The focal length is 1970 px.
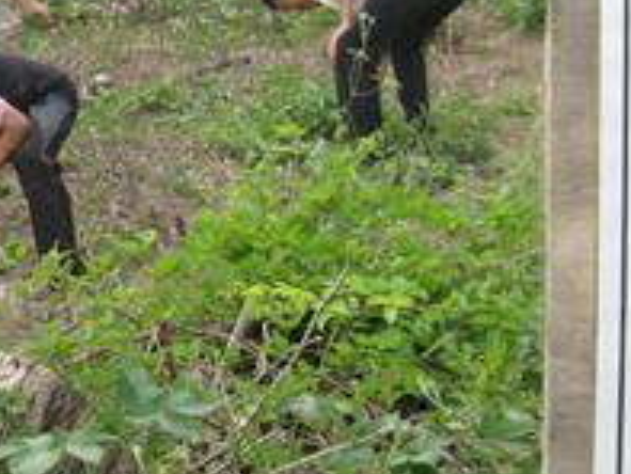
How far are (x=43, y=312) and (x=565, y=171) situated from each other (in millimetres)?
2839

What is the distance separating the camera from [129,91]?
984 cm

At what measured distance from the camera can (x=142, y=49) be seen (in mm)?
10839

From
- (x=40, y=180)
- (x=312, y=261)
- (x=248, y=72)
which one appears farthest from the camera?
(x=248, y=72)

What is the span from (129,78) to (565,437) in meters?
7.98

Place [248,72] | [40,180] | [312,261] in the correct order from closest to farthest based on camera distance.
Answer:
1. [312,261]
2. [40,180]
3. [248,72]

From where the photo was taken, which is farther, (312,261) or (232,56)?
(232,56)

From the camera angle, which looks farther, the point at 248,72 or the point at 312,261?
the point at 248,72

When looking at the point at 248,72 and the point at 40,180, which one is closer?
the point at 40,180

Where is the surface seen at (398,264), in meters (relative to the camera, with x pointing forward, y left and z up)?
(4.45, -0.18, -0.06)

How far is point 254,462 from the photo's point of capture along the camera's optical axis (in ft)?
12.0

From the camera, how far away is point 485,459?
3.74m

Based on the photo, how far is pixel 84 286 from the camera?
4.05 m

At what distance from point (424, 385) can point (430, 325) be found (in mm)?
403

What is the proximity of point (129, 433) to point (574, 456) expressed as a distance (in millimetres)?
1033

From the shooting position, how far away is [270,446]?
367 centimetres

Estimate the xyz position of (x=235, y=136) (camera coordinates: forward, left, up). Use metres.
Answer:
(8.56, 0.35, 0.44)

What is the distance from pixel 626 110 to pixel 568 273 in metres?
0.21

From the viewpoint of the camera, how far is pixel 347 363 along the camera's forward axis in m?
4.16

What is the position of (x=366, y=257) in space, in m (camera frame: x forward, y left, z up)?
(4.55, -0.12, -0.05)

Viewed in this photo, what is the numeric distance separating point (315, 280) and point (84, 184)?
3.76 m

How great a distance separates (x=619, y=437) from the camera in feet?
7.95

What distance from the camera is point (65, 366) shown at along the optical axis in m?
3.60
